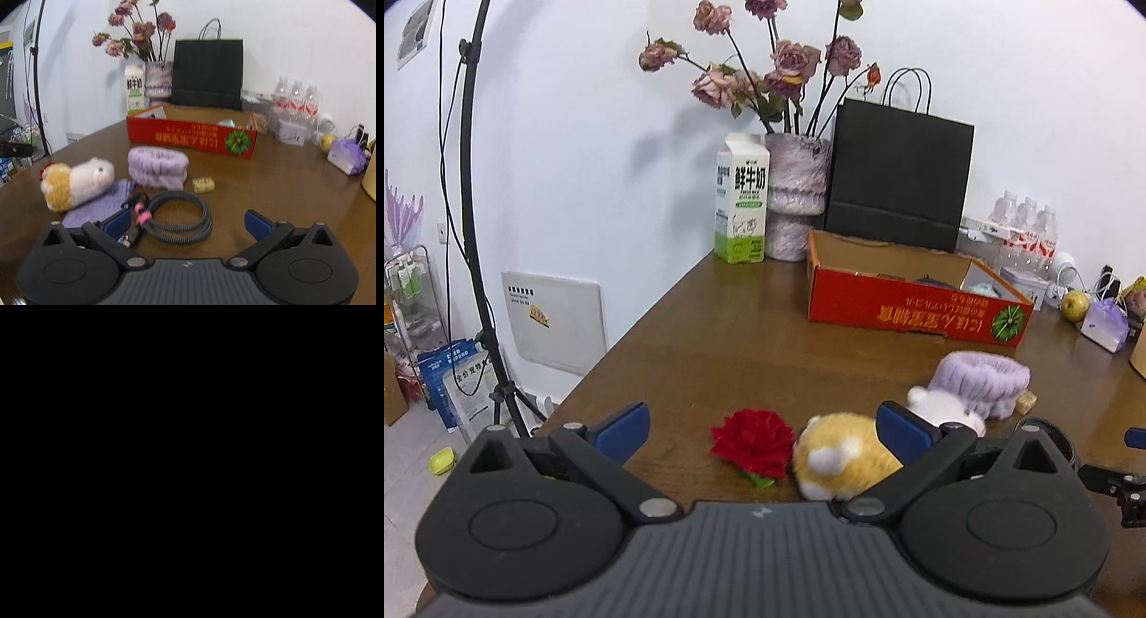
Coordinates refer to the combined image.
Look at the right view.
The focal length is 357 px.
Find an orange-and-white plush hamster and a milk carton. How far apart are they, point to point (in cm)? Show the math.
Orange-and-white plush hamster: at (841, 454), depth ≈ 18.5 cm
Milk carton: at (742, 197), depth ≈ 58.3 cm
Gap in the image plane ≈ 29.1 cm
Depth gap = 58.3 − 18.5 = 39.8 cm
Total distance = √(gap in the image plane² + depth gap²) = √(29.1² + 39.8²) = 49.3 cm
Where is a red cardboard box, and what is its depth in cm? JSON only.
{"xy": [917, 312], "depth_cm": 41.8}
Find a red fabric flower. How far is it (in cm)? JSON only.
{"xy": [753, 439], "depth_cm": 21.2}
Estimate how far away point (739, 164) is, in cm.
55.5
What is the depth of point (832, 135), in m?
0.647
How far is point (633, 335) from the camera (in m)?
0.377
